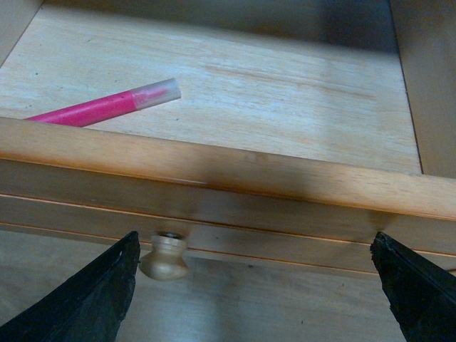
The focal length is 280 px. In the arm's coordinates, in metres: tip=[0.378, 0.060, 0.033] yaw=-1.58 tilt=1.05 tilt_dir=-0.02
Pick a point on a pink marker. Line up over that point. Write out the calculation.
Pink marker: at (106, 107)
Where the gripper would land: (250, 238)
Offset right in the image ≈ -0.090 m
Offset up in the image ≈ 0.102 m
Image right, in the arm's axes = (cos(yaw), sin(yaw)) = (cos(-1.58), sin(-1.58)) = (-0.009, -1.000)
Image up, in the arm's axes = (-sin(yaw), cos(yaw)) = (1.000, -0.009)
Move = offset right × image right + offset up × image up = -0.090 × (-0.009, -1.000) + 0.102 × (1.000, -0.009) = (0.103, 0.089) m
Goal = tip + move = (0.378, 0.060) + (0.103, 0.089) = (0.481, 0.149) m
Length of the move = √(0.103² + 0.089²) = 0.136 m
Lined up to begin with (within 0.02 m)? 0.136 ≥ 0.02, so no
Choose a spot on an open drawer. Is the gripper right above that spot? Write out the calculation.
Open drawer: at (213, 169)
Where the gripper would land: (250, 238)
Offset right in the image ≈ -0.014 m
Offset up in the image ≈ 0.007 m
Image right, in the arm's axes = (cos(yaw), sin(yaw)) = (cos(-1.58), sin(-1.58)) = (-0.009, -1.000)
Image up, in the arm's axes = (-sin(yaw), cos(yaw)) = (1.000, -0.009)
Move = offset right × image right + offset up × image up = -0.014 × (-0.009, -1.000) + 0.007 × (1.000, -0.009) = (0.007, 0.014) m
Goal = tip + move = (0.378, 0.060) + (0.007, 0.014) = (0.385, 0.074) m
Length of the move = √(0.007² + 0.014²) = 0.016 m
Lined up (within 0.02 m)? 0.016 < 0.02, so yes
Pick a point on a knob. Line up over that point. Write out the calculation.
Knob: at (164, 258)
Where the gripper would land: (250, 238)
Offset right in the image ≈ -0.033 m
Offset up in the image ≈ -0.003 m
Image right, in the arm's axes = (cos(yaw), sin(yaw)) = (cos(-1.58), sin(-1.58)) = (-0.009, -1.000)
Image up, in the arm's axes = (-sin(yaw), cos(yaw)) = (1.000, -0.009)
Move = offset right × image right + offset up × image up = -0.033 × (-0.009, -1.000) + (-0.003) × (1.000, -0.009) = (-0.003, 0.033) m
Goal = tip + move = (0.378, 0.060) + (-0.003, 0.033) = (0.375, 0.093) m
Length of the move = √((-0.003)² + 0.033²) = 0.033 m
Lined up to begin with (within 0.02 m)? 0.033 ≥ 0.02, so no
